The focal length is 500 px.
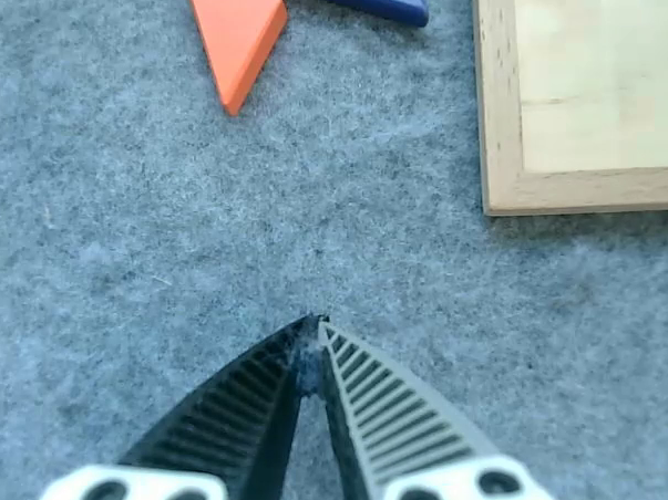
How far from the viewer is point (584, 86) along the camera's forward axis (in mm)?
134

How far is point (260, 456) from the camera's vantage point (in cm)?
8.7

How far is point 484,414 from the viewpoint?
0.421ft

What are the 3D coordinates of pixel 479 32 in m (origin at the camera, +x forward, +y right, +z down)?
(0.135, 0.039, -0.058)

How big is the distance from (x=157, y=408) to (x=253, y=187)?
66 millimetres

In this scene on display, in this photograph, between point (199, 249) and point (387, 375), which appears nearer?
point (387, 375)

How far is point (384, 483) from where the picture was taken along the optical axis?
0.249 ft

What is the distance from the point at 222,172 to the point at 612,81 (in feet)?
0.356

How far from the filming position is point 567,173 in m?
0.128

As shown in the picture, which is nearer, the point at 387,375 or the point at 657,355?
the point at 387,375

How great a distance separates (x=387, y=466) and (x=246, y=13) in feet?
0.394

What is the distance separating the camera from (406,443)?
8.4 cm

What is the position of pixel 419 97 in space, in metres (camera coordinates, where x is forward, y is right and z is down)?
(0.140, 0.024, -0.043)

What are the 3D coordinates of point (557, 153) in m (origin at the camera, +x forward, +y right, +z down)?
(0.129, 0.058, -0.025)

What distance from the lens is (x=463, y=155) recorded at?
137 millimetres

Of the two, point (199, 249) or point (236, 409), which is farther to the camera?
point (199, 249)

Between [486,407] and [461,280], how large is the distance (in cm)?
3.3

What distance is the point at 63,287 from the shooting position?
14.3cm

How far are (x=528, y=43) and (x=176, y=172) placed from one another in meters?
0.104

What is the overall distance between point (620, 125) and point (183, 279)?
0.408ft

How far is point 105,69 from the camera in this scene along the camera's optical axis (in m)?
0.150
